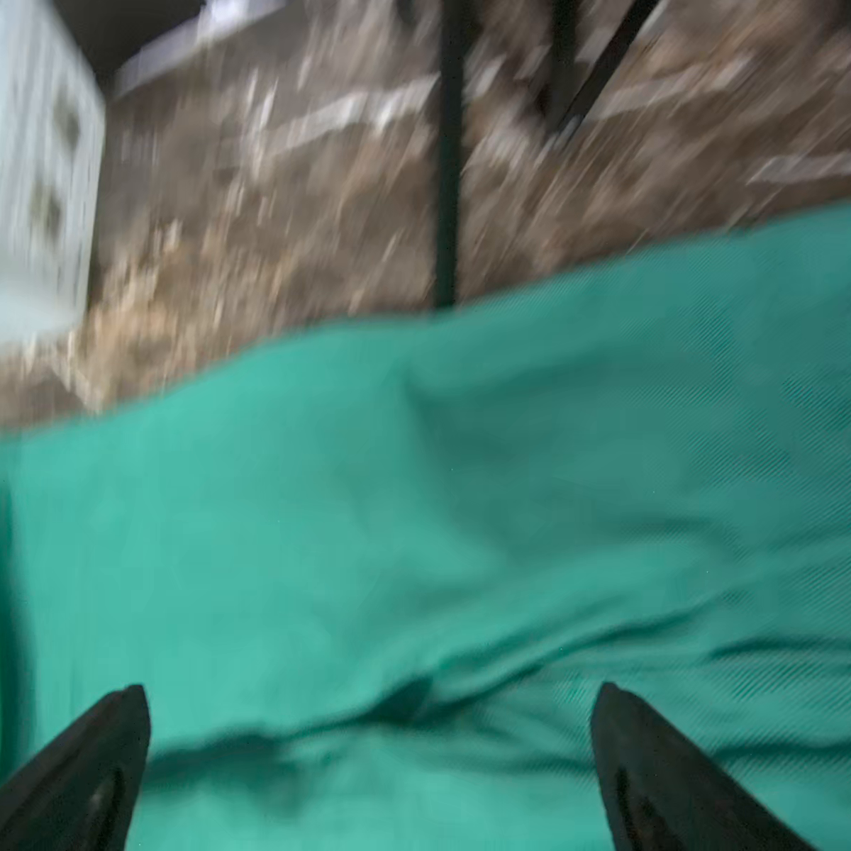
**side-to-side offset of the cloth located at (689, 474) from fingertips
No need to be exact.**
About 140 mm to the right.

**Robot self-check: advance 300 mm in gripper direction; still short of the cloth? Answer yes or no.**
no

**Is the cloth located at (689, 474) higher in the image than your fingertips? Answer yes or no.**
Yes.

